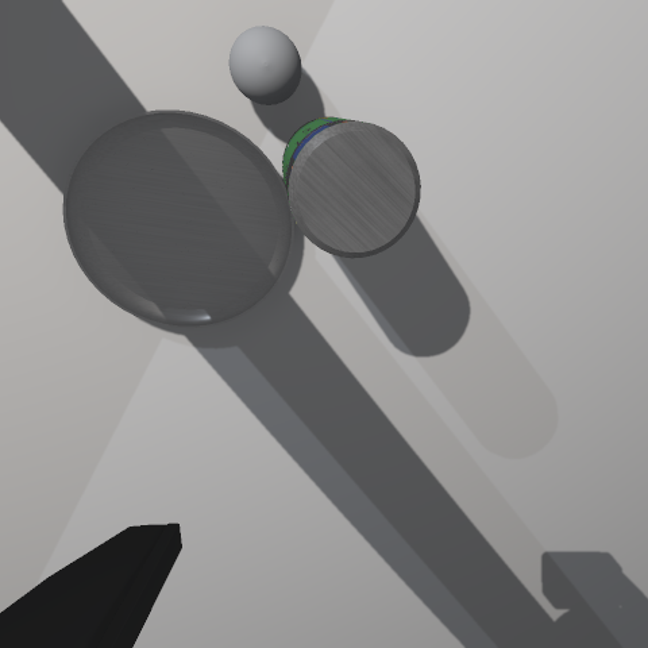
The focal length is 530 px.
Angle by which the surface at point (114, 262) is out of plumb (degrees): 90
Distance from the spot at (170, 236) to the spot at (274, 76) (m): 0.131
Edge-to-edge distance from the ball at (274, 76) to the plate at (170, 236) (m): 0.021
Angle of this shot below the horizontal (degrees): 67
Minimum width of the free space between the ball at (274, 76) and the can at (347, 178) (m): 0.019
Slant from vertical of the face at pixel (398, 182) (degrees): 90
